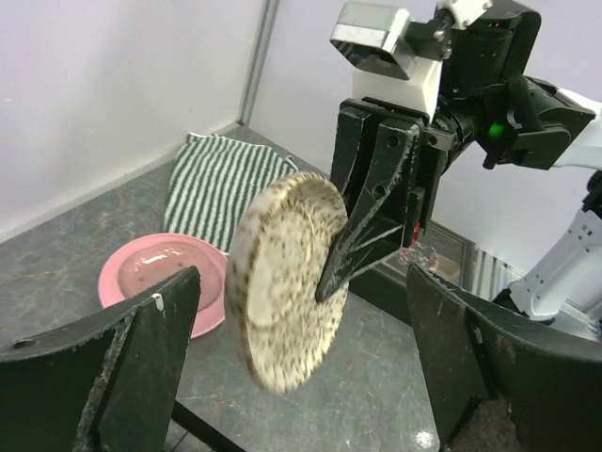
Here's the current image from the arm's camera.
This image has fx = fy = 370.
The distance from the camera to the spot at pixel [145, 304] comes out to ten centimetres.
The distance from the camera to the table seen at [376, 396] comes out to fifty-six centimetres.
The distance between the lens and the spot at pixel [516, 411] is seven centimetres.
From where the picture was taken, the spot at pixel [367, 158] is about twenty-five centimetres away.
